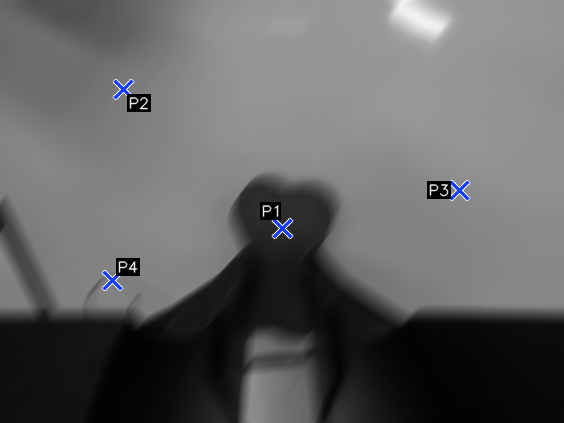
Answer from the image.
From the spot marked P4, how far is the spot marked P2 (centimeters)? 9.3cm
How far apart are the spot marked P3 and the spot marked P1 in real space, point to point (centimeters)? 7.6cm
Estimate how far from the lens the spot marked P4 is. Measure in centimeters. 17.4cm
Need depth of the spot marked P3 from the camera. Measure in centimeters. 14.4cm
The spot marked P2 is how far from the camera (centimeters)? 13.9cm
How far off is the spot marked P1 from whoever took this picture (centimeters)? 13.4cm
